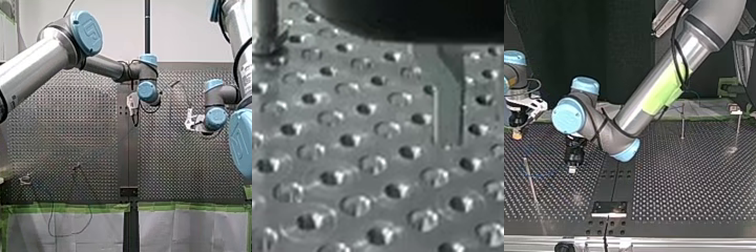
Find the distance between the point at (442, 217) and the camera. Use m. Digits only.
0.198

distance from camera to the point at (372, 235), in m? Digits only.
0.192

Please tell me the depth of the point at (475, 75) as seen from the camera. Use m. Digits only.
0.266

